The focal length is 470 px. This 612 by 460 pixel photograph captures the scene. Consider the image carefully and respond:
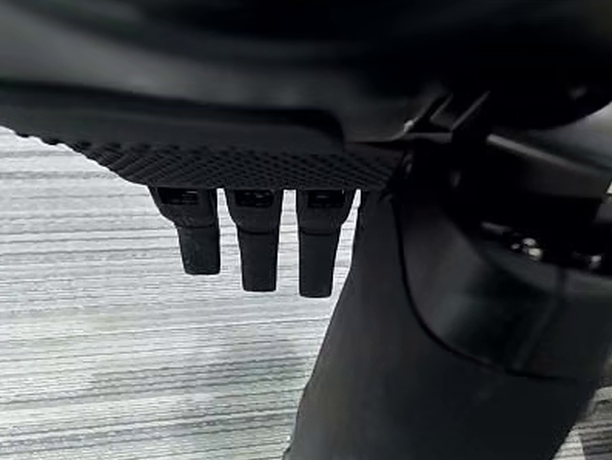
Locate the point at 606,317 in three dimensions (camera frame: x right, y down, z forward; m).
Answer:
(0.039, 0.011, 0.060)

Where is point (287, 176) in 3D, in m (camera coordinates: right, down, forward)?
(-0.003, -0.009, 0.084)

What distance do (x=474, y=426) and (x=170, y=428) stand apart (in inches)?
20.51

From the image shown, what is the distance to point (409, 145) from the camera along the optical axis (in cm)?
6.8

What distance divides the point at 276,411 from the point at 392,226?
1.688 feet

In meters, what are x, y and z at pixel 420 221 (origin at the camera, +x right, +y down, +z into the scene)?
(0.016, -0.001, 0.068)

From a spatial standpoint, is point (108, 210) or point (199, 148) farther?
point (108, 210)

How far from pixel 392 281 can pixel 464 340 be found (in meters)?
0.01

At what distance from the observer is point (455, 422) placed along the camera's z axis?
7.1 cm

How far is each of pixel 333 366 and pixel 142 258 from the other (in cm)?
52.9

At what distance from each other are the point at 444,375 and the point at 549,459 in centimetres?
2.4

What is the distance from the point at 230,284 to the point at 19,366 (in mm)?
255

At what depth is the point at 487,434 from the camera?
0.07m

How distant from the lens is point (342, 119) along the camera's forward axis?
0.204 feet

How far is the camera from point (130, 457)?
502mm

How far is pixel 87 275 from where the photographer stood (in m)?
0.56

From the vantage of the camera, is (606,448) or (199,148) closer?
(199,148)

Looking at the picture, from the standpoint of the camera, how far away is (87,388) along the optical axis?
52.0 cm

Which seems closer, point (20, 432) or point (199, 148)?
point (199, 148)

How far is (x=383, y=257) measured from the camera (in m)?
0.07

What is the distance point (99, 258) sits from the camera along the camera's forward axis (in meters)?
0.57

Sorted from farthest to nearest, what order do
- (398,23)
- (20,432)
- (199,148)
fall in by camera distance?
(20,432) → (199,148) → (398,23)

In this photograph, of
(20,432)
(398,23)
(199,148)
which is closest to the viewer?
(398,23)
